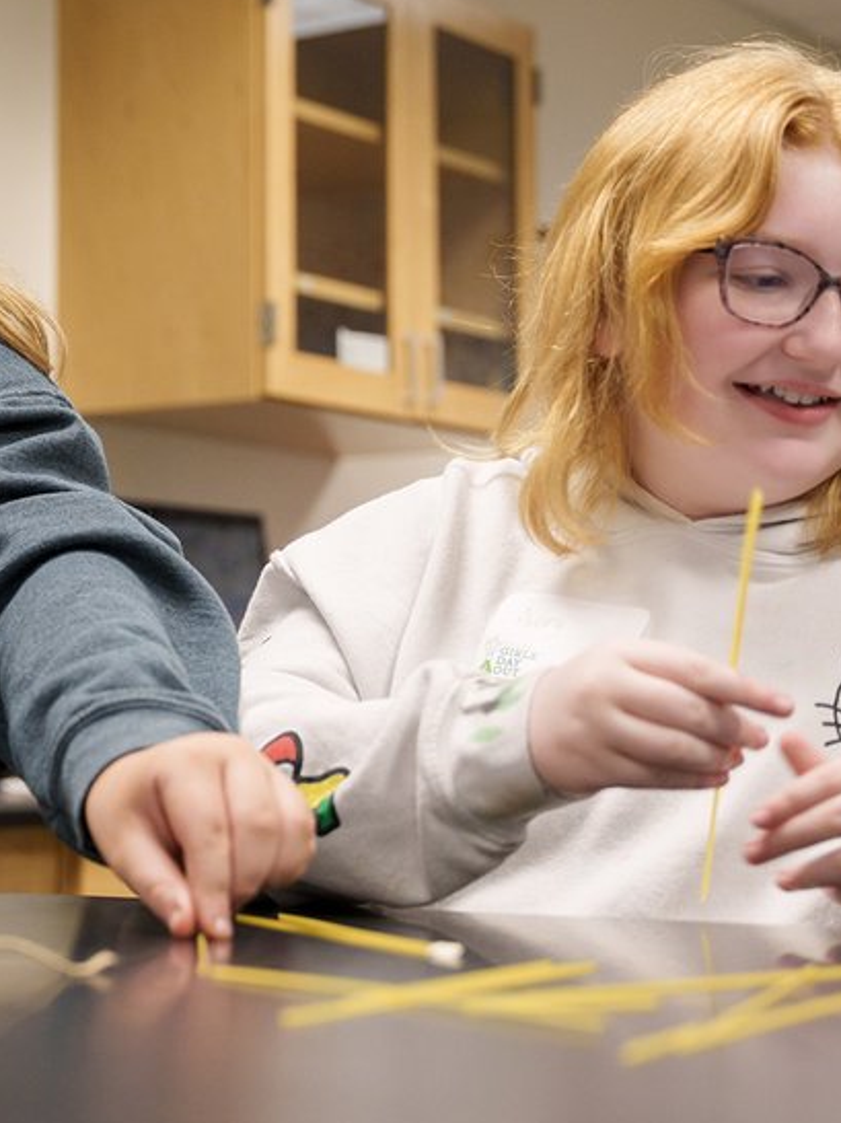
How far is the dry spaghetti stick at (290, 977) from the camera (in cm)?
68.2
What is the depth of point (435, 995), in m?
0.654
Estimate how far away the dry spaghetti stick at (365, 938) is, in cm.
79.7
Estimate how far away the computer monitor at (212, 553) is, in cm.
390.2
